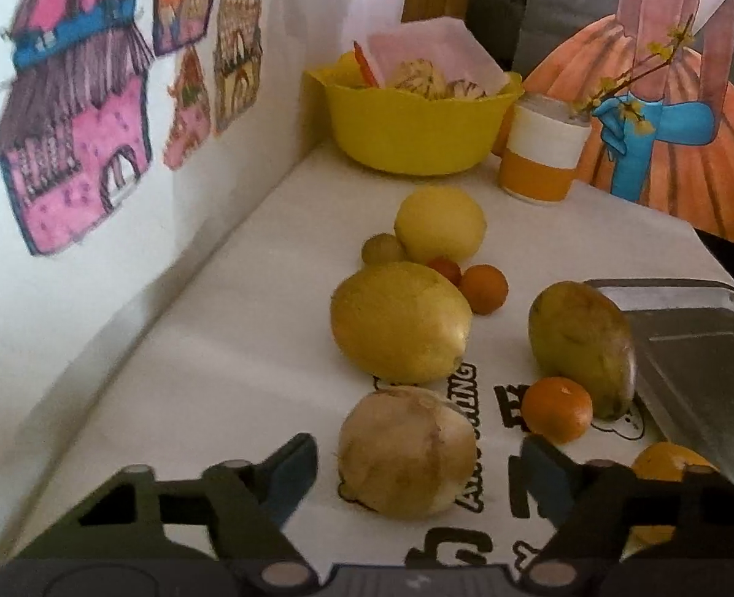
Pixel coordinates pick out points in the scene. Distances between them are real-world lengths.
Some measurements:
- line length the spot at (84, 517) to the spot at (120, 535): 0.6 inches
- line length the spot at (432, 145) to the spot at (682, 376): 10.8 inches
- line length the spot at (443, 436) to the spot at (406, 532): 1.6 inches
